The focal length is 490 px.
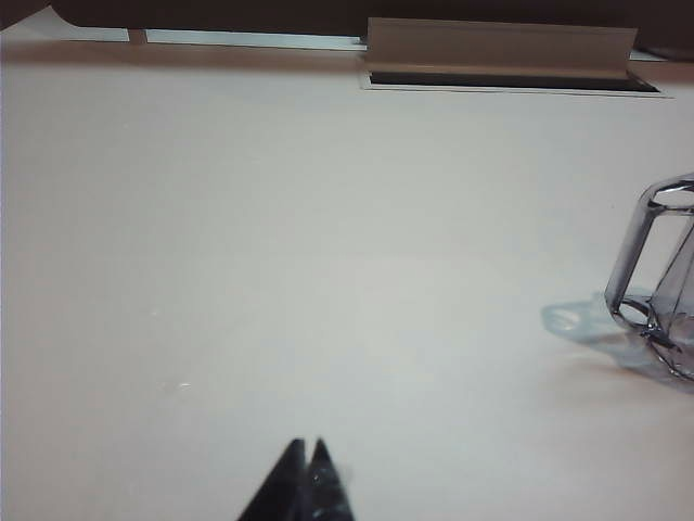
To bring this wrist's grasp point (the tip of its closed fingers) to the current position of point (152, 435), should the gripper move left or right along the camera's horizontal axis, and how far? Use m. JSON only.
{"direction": "left", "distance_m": 0.085}

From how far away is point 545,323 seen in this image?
299mm

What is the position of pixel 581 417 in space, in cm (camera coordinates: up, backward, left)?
(-7.8, -24.8, -11.3)

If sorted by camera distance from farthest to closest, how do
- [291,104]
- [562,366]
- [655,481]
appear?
[291,104], [562,366], [655,481]

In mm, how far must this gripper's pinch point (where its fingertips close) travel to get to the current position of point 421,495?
139

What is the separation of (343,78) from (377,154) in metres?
0.21

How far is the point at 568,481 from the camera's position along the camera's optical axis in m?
0.22

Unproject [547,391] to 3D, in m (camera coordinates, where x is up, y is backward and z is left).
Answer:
(-0.068, -0.260, -0.100)

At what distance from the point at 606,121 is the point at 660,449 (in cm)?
42.8

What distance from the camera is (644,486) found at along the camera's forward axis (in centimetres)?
22.0

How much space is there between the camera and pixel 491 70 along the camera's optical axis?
68.5 cm

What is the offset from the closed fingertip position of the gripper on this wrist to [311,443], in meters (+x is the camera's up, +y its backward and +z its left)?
(-0.047, -0.135, 0.011)

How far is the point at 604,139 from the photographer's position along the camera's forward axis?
518 millimetres

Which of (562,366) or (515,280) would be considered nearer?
(562,366)

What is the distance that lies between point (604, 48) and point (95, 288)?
2.336 ft

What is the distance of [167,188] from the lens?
401 millimetres

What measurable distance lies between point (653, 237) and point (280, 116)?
1.208 ft

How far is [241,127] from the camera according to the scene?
500 mm

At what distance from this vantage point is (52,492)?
0.677 feet

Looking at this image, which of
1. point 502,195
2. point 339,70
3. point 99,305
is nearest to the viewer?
point 99,305

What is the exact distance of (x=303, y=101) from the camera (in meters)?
0.56

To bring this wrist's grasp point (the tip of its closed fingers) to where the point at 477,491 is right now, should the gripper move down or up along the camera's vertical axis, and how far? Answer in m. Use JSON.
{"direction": "down", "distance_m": 0.062}

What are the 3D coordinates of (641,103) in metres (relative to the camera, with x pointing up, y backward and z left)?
(0.194, -0.607, -0.350)

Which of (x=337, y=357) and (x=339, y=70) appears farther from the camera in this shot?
(x=339, y=70)

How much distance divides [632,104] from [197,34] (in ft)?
1.93

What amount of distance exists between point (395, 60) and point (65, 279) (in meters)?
0.54

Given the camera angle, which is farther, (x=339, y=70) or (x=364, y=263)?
(x=339, y=70)
